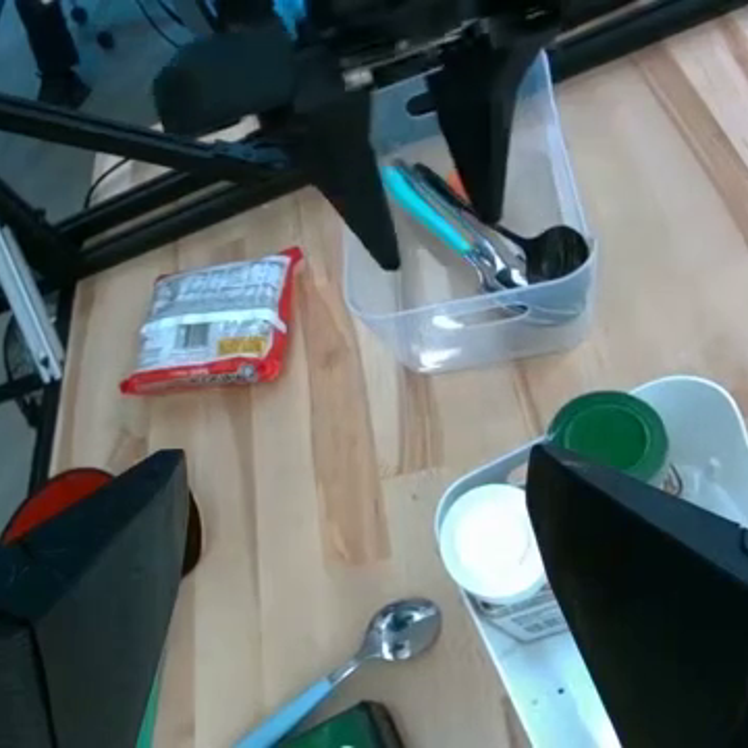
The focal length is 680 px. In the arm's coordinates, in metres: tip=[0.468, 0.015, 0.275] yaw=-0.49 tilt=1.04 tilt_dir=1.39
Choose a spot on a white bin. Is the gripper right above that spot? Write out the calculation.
White bin: pixel (719, 451)
Going straight down, the gripper lands at: (606, 707)
Offset right in the picture ≈ 0.077 m
Offset up in the picture ≈ 0.096 m
Picture right, in the arm's axes = (cos(yaw), sin(yaw)) = (cos(-0.49), sin(-0.49)) = (0.882, -0.471)
Picture up, in the arm's axes = (-sin(yaw), cos(yaw)) = (0.471, 0.882)
Move = offset right × picture right + offset up × picture up = 0.077 × (0.882, -0.471) + 0.096 × (0.471, 0.882) = (0.113, 0.048) m
New position = tip + move = (0.468, 0.015) + (0.113, 0.048) = (0.581, 0.063) m
Length of the move = √(0.113² + 0.048²) = 0.123 m
Lined up (within 0.02 m)? 0.123 ≥ 0.02, so no
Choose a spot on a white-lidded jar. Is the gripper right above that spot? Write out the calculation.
White-lidded jar: pixel (497, 535)
Going straight down, the gripper lands at: (606, 707)
Offset right in the picture ≈ -0.014 m
Offset up in the picture ≈ 0.048 m
Picture right, in the arm's axes = (cos(yaw), sin(yaw)) = (cos(-0.49), sin(-0.49)) = (0.882, -0.471)
Picture up, in the arm's axes = (-sin(yaw), cos(yaw)) = (0.471, 0.882)
Move = offset right × picture right + offset up × picture up = -0.014 × (0.882, -0.471) + 0.048 × (0.471, 0.882) = (0.010, 0.049) m
New position = tip + move = (0.468, 0.015) + (0.010, 0.049) = (0.478, 0.064) m
Length of the move = √(0.010² + 0.049²) = 0.050 m
Lined up (within 0.02 m)? 0.050 ≥ 0.02, so no
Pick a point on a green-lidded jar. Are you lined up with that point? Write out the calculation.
Green-lidded jar: pixel (607, 433)
Going straight down, the gripper lands at: (606, 707)
Offset right in the picture ≈ 0.034 m
Offset up in the picture ≈ 0.081 m
Picture right, in the arm's axes = (cos(yaw), sin(yaw)) = (cos(-0.49), sin(-0.49)) = (0.882, -0.471)
Picture up, in the arm's axes = (-sin(yaw), cos(yaw)) = (0.471, 0.882)
Move = offset right × picture right + offset up × picture up = 0.034 × (0.882, -0.471) + 0.081 × (0.471, 0.882) = (0.068, 0.055) m
New position = tip + move = (0.468, 0.015) + (0.068, 0.055) = (0.536, 0.070) m
Length of the move = √(0.068² + 0.055²) = 0.087 m
Lined up (within 0.02 m)? 0.087 ≥ 0.02, so no
